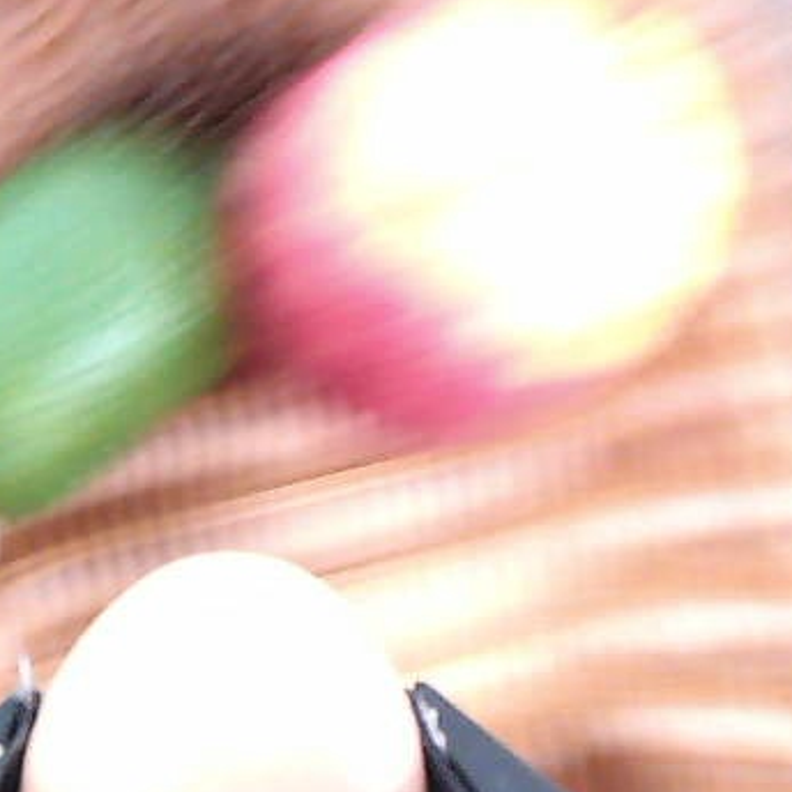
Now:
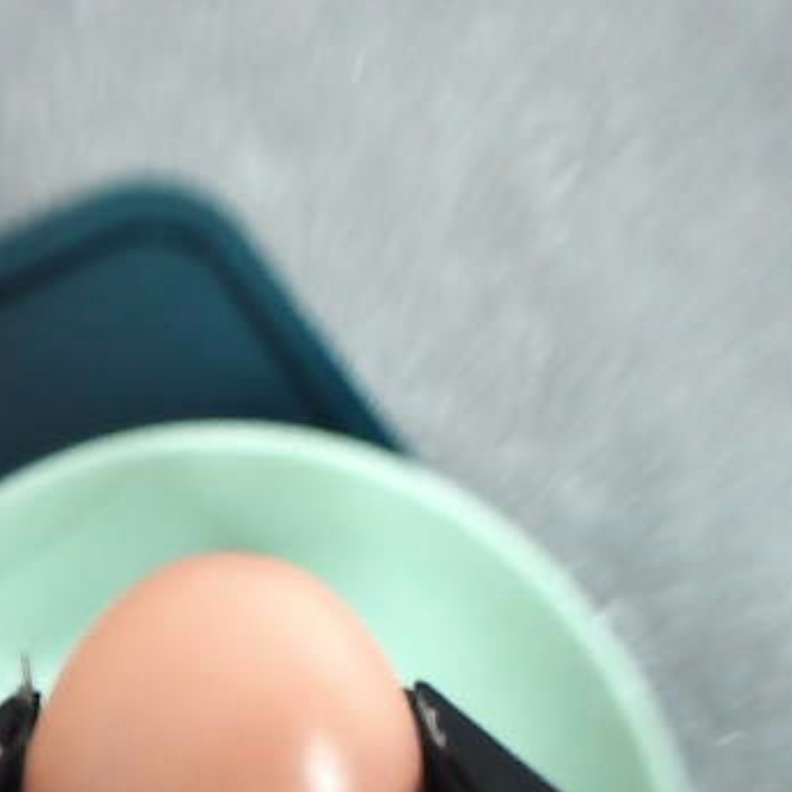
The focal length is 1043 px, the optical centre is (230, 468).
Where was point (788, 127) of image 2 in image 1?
out of view
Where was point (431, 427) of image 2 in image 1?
out of view
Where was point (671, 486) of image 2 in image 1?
out of view
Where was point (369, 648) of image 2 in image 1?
moved
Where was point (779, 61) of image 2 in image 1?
out of view
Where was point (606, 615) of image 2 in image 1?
out of view
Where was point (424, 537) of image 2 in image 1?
out of view
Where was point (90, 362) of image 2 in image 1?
out of view
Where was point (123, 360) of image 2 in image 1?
out of view
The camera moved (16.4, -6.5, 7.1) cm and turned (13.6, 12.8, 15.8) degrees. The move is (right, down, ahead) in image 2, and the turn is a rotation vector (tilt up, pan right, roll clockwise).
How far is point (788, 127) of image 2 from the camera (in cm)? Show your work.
In image 1: out of view, so can't triangulate
Estimated depth: about 29.9 cm
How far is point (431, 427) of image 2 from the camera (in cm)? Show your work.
In image 1: out of view, so can't triangulate
Estimated depth: about 24.9 cm
